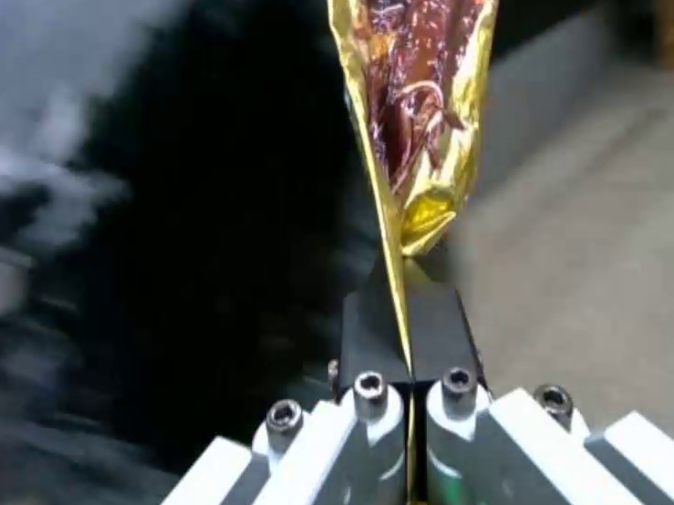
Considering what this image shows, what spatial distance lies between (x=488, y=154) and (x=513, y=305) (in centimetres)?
33.0

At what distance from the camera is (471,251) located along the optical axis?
82.3 cm

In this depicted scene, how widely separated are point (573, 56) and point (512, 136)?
25.8cm

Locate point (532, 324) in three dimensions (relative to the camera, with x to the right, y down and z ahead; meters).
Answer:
(0.279, 0.077, 0.631)

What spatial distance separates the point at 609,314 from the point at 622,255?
0.12 meters

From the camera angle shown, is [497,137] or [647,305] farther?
[497,137]

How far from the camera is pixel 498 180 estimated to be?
938 mm

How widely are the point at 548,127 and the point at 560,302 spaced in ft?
1.58

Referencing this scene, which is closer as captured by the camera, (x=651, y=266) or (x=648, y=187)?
(x=651, y=266)

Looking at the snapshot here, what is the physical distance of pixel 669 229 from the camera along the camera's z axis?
66.9cm

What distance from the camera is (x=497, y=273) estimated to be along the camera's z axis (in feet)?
2.45

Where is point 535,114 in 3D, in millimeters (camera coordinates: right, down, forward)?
(446, -231, 973)

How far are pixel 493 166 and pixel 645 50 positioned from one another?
26.01 inches

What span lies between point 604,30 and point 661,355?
2.676 feet

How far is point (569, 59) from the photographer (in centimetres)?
101.8

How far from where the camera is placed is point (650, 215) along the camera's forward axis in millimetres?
708

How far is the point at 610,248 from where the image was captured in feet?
2.26

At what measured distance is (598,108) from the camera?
3.579ft

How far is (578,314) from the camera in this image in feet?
2.00

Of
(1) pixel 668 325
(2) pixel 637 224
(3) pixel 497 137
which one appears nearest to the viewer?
(1) pixel 668 325

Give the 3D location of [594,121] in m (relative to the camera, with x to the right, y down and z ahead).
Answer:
(0.625, -0.237, 1.047)

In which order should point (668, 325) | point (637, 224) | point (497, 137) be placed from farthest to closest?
point (497, 137)
point (637, 224)
point (668, 325)
